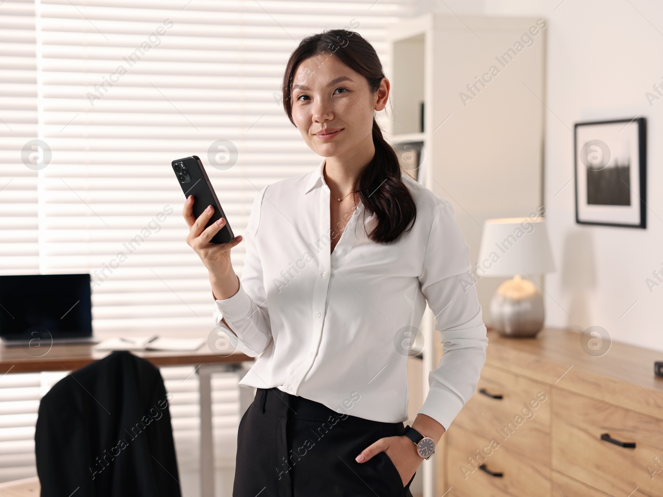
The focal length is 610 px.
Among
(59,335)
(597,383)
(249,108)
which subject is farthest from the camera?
(249,108)

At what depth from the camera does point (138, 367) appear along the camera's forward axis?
65.1 inches

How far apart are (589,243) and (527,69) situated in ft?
2.91

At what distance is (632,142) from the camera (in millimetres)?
2338

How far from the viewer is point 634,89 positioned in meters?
2.35

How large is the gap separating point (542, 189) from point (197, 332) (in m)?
1.80

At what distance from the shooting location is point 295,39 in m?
3.34

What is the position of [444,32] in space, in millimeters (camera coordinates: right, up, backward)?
(515, 983, -2799)

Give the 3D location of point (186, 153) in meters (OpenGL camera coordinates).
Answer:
(-0.77, 0.50, -3.21)

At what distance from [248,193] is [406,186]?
6.97 feet

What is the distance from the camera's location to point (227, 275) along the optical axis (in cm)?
121

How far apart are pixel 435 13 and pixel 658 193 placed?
136 cm

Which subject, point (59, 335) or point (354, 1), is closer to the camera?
point (59, 335)

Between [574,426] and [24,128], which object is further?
[24,128]

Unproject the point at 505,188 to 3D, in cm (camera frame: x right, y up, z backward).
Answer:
(83, 28, -294)

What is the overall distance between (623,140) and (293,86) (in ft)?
5.48

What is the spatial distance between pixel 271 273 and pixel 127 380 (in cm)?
60

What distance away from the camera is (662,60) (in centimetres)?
221

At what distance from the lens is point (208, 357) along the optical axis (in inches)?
91.6

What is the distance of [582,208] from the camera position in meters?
2.66

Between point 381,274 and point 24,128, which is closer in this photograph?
point 381,274

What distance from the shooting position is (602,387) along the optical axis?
79.1 inches

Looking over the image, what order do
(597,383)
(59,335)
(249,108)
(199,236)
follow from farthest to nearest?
(249,108)
(59,335)
(597,383)
(199,236)
